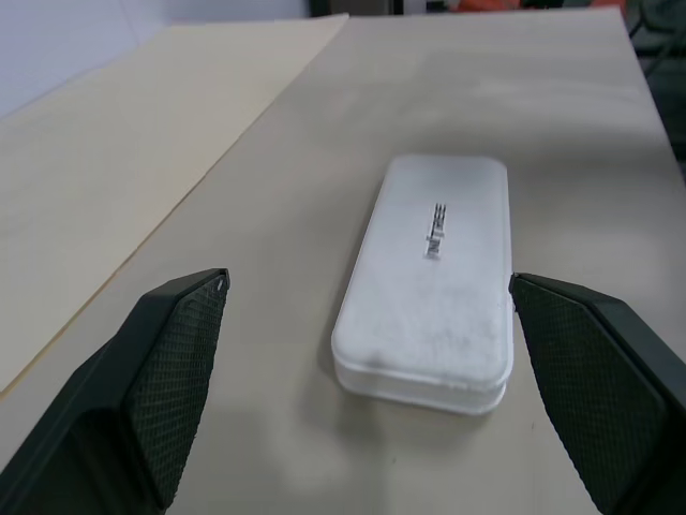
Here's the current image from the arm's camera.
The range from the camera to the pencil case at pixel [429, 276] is 22.3cm.
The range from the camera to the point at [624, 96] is 40.8cm.
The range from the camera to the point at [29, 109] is 54.7cm.
